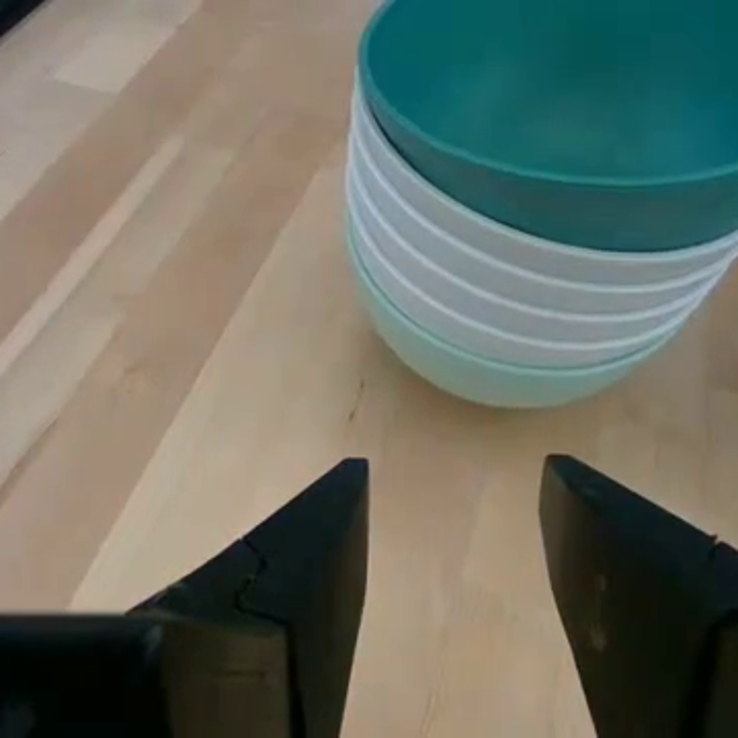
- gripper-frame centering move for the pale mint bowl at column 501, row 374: 0.031 meters right, then 0.031 meters down.
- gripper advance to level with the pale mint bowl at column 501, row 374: 0.142 meters.
